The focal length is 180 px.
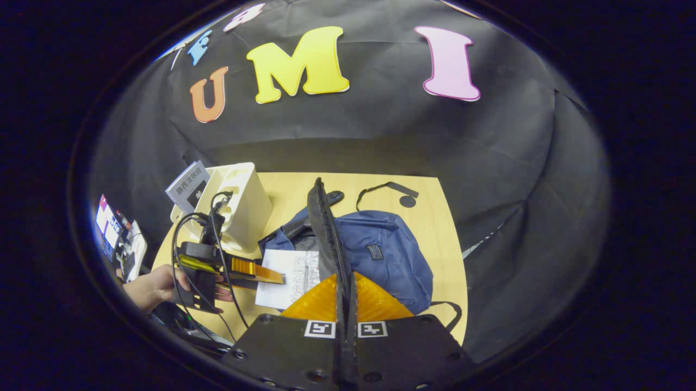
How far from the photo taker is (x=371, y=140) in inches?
21.49

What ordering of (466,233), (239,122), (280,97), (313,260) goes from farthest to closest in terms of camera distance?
1. (466,233)
2. (239,122)
3. (280,97)
4. (313,260)

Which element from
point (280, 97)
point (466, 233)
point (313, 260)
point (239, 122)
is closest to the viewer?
point (313, 260)

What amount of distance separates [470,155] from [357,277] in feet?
1.901

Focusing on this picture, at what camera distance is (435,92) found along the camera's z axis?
1.128 feet

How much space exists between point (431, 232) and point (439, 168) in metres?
0.285

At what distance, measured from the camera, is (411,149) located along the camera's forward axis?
1.776 feet

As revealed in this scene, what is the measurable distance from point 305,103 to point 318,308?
2.026 ft

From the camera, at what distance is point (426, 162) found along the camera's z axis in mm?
575

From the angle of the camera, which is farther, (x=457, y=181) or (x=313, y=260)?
(x=457, y=181)

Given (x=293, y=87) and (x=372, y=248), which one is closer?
(x=372, y=248)

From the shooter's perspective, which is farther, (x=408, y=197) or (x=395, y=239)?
(x=408, y=197)

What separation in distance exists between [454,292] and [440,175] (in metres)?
0.471

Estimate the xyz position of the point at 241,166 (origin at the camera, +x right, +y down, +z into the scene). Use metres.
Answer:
(-0.340, -0.120, 0.466)

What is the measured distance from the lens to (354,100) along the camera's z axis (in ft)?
1.491

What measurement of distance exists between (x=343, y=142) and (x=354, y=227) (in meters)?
0.333

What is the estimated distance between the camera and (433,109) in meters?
0.397

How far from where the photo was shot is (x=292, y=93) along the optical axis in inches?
18.50

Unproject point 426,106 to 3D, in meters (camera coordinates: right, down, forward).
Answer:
(0.221, -0.303, 0.396)

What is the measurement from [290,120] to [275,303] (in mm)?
634

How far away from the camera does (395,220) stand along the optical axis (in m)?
0.444

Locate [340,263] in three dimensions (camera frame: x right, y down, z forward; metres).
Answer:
(-0.007, 0.058, 0.133)

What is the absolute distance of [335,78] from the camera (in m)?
0.410
